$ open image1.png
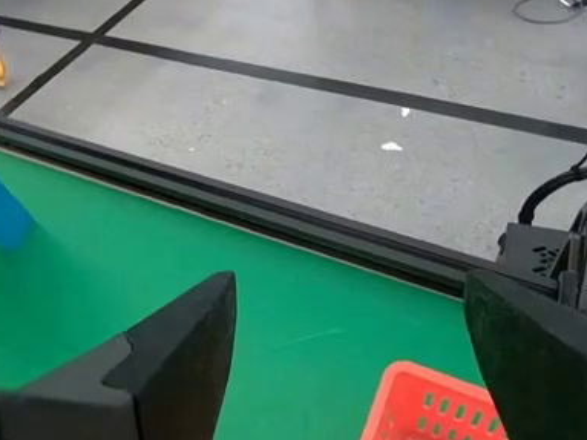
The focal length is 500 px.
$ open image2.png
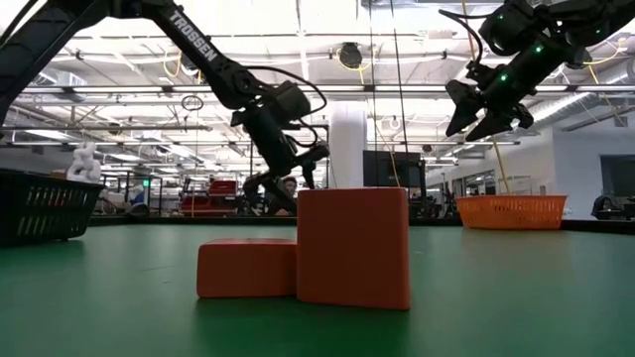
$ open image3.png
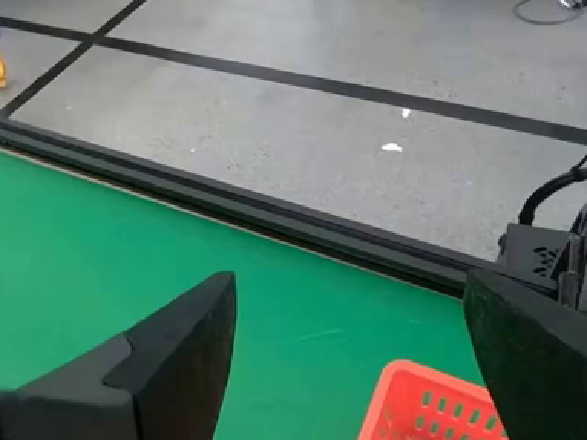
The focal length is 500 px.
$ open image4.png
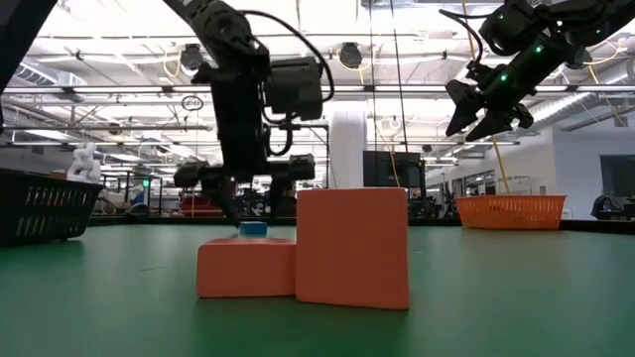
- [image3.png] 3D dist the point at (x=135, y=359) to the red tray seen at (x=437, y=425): 0.198m
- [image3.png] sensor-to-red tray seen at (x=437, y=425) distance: 0.228m
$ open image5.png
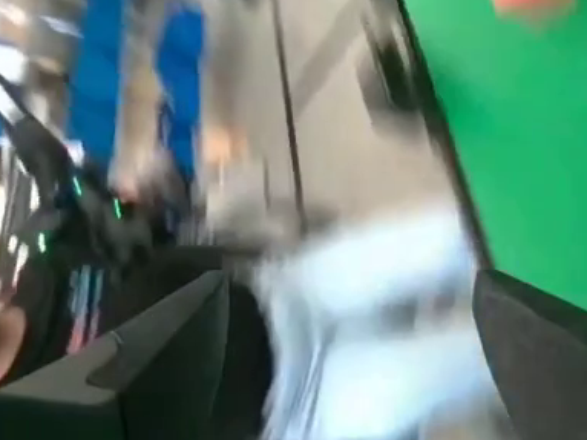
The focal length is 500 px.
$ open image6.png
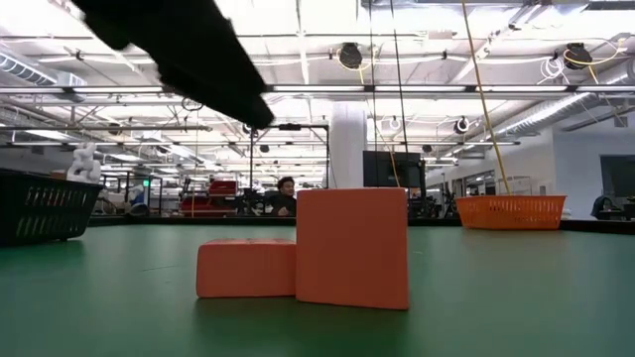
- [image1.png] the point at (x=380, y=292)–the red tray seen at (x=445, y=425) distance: 0.095m
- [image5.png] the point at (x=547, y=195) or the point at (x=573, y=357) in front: the point at (x=573, y=357)
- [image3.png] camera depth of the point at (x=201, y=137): 1.714m
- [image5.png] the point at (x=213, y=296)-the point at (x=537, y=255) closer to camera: the point at (x=213, y=296)
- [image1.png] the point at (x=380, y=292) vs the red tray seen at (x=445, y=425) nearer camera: the red tray seen at (x=445, y=425)
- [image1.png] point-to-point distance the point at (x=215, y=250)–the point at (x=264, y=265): 0.037m
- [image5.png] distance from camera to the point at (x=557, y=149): 0.248m
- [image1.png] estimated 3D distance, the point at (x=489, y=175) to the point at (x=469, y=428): 1.378m
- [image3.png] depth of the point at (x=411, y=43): 1.926m
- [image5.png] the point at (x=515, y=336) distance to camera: 0.087m
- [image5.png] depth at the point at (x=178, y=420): 0.077m
